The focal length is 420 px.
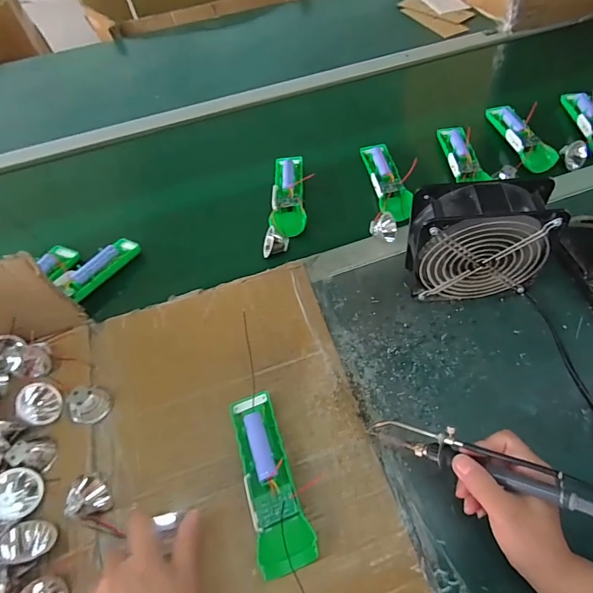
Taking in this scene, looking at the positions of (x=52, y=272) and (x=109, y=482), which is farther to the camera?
(x=52, y=272)

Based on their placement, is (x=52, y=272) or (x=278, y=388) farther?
(x=52, y=272)

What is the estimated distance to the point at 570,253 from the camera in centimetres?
47.6

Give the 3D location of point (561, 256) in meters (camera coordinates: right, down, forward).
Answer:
(0.331, -0.050, 0.485)

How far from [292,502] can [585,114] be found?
2.128 feet

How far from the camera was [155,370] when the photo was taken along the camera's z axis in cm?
50.0

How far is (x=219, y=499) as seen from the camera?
418mm

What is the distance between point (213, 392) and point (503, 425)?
1.022 feet

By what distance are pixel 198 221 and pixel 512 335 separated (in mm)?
769

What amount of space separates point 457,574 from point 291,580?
14.1 cm

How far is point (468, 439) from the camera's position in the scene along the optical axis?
0.41m

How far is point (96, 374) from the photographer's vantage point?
0.50 metres

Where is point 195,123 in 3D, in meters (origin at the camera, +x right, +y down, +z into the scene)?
(-0.209, -0.367, 0.911)

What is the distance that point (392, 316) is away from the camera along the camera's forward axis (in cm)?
50.0

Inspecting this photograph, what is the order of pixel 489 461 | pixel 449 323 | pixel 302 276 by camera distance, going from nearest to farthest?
1. pixel 489 461
2. pixel 449 323
3. pixel 302 276

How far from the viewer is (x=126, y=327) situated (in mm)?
531

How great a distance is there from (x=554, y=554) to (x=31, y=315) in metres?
0.55

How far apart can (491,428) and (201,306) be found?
35.8cm

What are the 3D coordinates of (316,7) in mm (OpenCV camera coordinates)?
(49, -660, 942)

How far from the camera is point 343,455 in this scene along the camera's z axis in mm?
416

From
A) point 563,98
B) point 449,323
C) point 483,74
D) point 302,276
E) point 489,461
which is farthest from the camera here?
point 483,74

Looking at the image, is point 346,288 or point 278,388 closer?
point 278,388

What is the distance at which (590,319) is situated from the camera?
0.45 m
